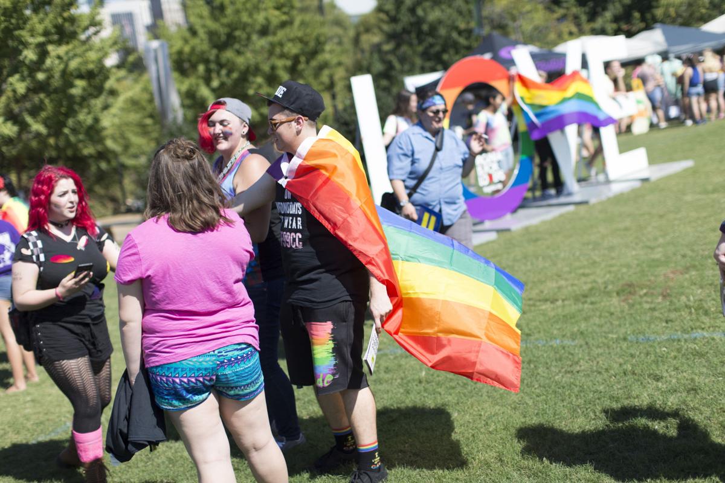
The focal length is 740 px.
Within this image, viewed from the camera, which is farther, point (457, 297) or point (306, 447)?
point (306, 447)

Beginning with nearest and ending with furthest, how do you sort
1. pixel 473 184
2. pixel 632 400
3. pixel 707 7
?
pixel 632 400 → pixel 473 184 → pixel 707 7

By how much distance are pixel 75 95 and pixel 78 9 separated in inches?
73.9

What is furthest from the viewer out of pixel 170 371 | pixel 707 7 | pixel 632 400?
pixel 707 7

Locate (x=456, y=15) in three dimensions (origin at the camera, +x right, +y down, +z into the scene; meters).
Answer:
(5.19, -12.46, 41.00)

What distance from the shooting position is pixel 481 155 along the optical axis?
11930 millimetres

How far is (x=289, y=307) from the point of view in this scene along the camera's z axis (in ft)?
13.3

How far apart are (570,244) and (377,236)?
642 centimetres

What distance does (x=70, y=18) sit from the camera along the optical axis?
51.3 feet

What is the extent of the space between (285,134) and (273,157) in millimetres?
896

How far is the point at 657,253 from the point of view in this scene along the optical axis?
26.9 feet

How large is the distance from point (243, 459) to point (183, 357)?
1906mm

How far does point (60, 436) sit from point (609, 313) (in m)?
4.66

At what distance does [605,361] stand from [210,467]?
10.7 ft

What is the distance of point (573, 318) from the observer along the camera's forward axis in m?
6.50

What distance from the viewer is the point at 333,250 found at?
12.6 ft

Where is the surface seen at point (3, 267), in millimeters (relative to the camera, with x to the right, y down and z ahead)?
(-3266, 239, 6766)

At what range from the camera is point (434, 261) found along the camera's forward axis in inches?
165

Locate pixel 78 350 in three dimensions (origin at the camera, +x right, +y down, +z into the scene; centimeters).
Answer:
(-168, 65, 440)

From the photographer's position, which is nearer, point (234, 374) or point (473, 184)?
point (234, 374)

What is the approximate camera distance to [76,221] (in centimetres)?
451

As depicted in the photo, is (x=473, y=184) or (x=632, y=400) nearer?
(x=632, y=400)

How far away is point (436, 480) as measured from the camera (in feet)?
13.3
